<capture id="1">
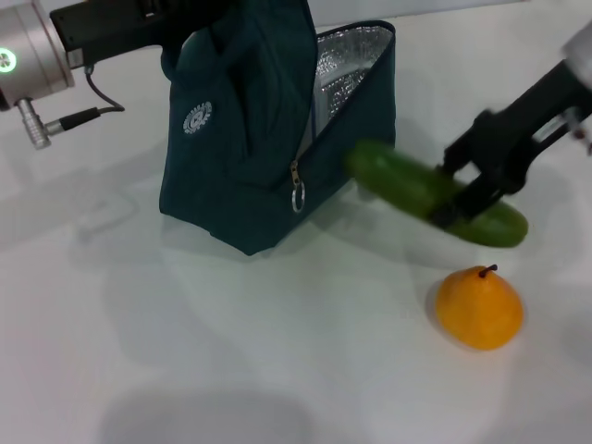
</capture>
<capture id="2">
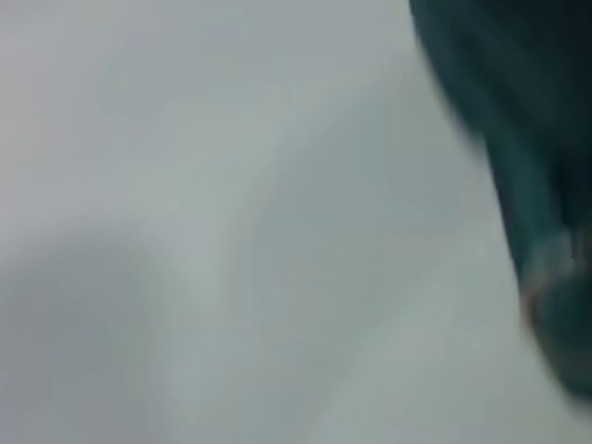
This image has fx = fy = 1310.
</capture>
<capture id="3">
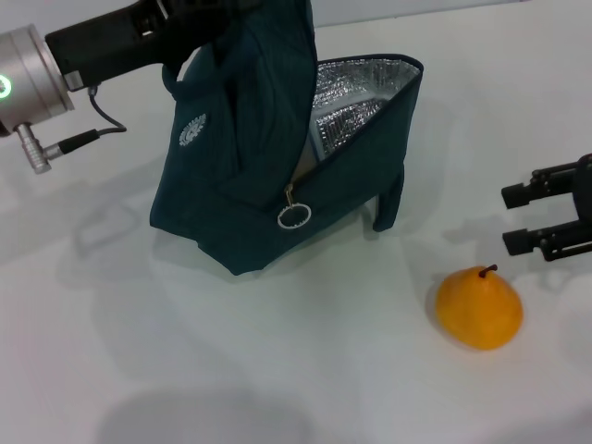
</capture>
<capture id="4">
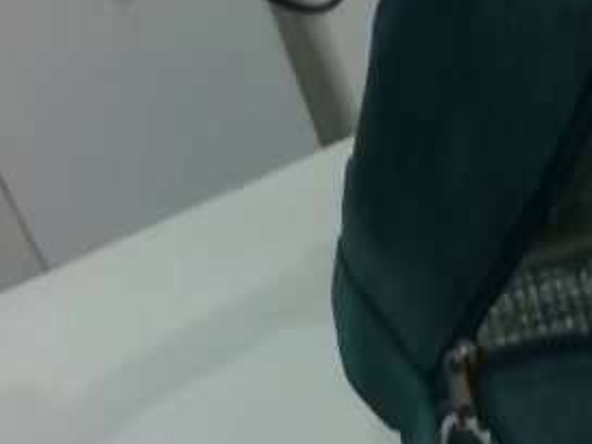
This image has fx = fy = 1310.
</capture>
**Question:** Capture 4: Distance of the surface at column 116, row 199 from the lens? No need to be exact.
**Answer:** Approx. 155 centimeters

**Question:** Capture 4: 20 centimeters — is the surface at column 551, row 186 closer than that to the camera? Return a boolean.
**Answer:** False

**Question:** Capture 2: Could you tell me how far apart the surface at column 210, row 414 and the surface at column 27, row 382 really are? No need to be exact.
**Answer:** Approx. 7 centimeters

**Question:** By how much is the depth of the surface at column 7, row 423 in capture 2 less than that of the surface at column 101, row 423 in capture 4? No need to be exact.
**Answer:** 21 centimeters

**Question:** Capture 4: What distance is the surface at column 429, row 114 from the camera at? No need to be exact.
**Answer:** Approx. 32 centimeters

